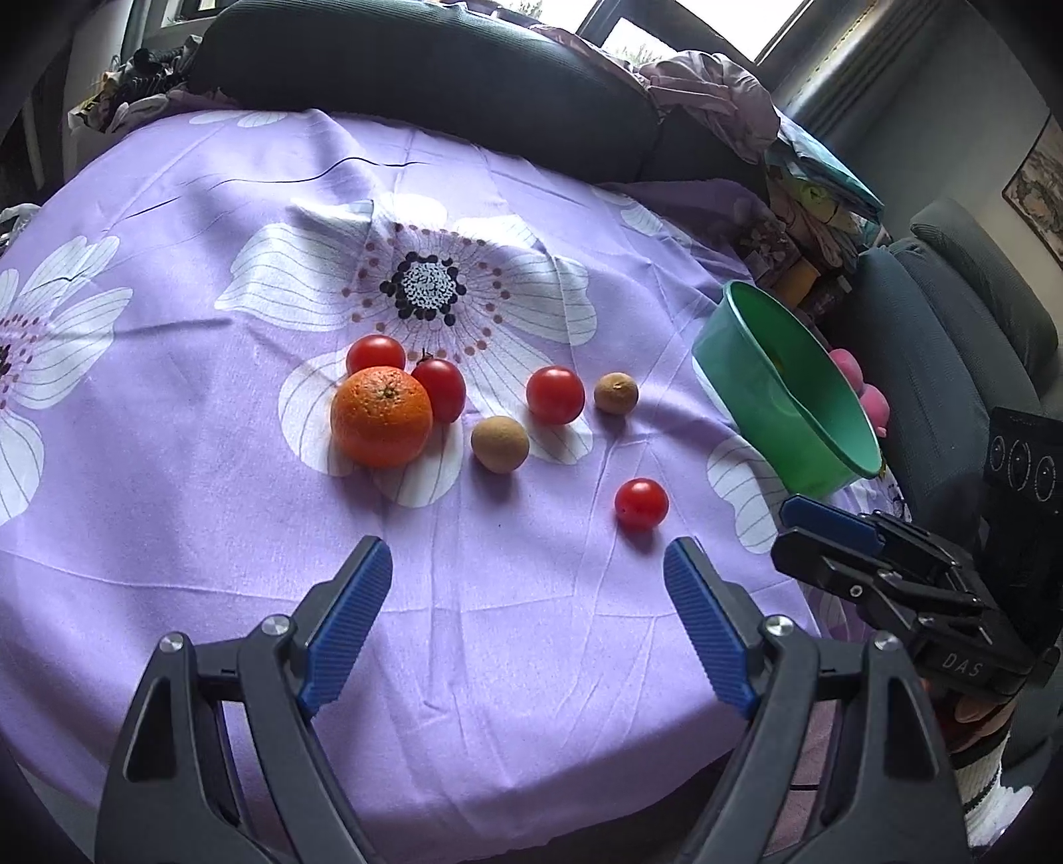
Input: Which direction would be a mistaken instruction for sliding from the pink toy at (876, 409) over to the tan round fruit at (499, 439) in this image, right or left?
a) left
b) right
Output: b
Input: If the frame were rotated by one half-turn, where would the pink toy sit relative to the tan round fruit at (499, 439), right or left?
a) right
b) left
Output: b
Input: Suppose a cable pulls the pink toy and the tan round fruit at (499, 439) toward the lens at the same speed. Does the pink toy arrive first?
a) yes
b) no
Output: b
